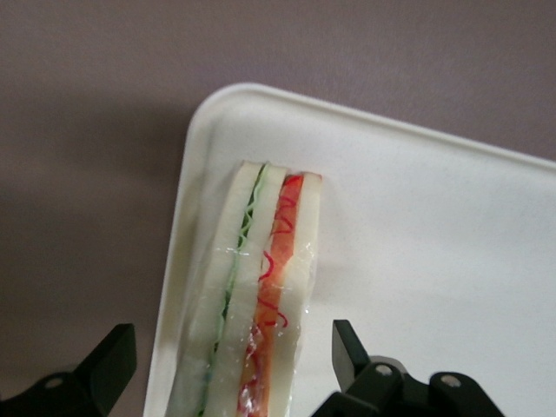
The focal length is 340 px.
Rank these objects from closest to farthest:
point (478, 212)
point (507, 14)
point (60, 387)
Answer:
point (60, 387) → point (507, 14) → point (478, 212)

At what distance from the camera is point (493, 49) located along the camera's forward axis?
18.6 cm

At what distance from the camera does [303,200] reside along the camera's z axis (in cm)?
19.2

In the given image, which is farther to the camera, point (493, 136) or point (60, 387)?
point (493, 136)

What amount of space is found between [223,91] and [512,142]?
173 millimetres

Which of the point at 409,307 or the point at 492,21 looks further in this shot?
the point at 409,307

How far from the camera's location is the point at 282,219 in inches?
7.16

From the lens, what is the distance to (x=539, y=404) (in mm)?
250

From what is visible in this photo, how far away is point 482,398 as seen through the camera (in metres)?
0.092

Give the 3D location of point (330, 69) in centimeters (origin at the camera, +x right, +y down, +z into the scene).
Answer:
(2.8, -8.0, 18.7)

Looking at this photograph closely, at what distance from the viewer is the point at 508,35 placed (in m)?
0.184

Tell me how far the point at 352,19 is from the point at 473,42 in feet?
0.226

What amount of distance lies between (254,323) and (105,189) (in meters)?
0.125

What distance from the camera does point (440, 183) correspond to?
20.5cm

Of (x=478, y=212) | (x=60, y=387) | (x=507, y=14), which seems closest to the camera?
(x=60, y=387)

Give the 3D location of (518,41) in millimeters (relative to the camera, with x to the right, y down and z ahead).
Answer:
(131, -95, 185)

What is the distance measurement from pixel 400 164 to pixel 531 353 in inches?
6.69

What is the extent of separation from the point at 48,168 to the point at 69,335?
0.378 feet

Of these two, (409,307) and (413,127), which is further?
(409,307)

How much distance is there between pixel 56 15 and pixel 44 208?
0.359 feet

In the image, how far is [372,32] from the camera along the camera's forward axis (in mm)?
182

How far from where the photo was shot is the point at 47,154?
19.7 cm

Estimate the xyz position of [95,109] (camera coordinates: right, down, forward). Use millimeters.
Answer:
(-106, -59, 191)
